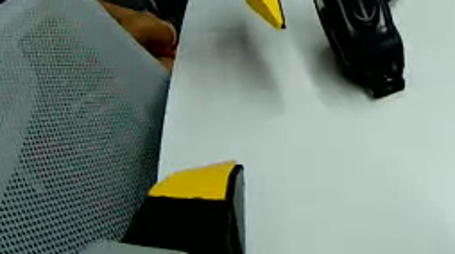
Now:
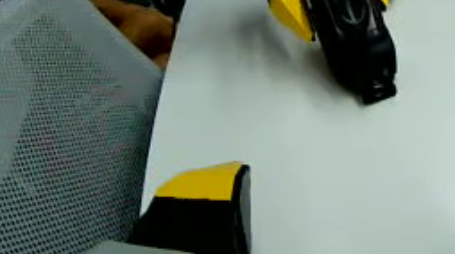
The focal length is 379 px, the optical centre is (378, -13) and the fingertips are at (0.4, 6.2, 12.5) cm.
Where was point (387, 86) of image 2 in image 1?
[397, 80]
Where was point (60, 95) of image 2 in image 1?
[66, 95]
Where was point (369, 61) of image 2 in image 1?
[379, 57]
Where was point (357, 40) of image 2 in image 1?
[367, 36]
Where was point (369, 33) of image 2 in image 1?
[379, 29]
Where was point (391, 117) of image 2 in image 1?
[395, 115]
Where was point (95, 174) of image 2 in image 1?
[103, 174]
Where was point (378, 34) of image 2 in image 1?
[387, 31]
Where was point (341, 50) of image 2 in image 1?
[351, 47]
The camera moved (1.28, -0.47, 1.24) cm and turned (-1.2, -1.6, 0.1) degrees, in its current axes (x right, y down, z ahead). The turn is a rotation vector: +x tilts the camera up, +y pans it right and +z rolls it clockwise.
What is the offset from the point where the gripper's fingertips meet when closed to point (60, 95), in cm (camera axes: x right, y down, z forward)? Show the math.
Same point in image 1: (66, 95)
Lens distortion: too large to triangulate
Depth ≈ 20.5 cm
Right of the camera ≈ -24.4 cm
Down from the camera ≈ 8.3 cm
Offset = (right, down, depth) - fingertips = (-24.4, 8.3, 20.5) - (0.4, 6.2, 12.5) = (-24.8, 2.1, 8.0) cm
Would closing now pinch that exact spot? no
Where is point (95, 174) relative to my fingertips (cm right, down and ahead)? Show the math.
Same point in image 1: (103, 174)
Lens distortion: too large to triangulate
Depth ≈ 19.3 cm
Right of the camera ≈ -20.5 cm
Down from the camera ≈ 13.6 cm
Offset = (right, down, depth) - fingertips = (-20.5, 13.6, 19.3) - (0.4, 6.2, 12.5) = (-20.9, 7.4, 6.8) cm
Would closing now pinch that exact spot? no
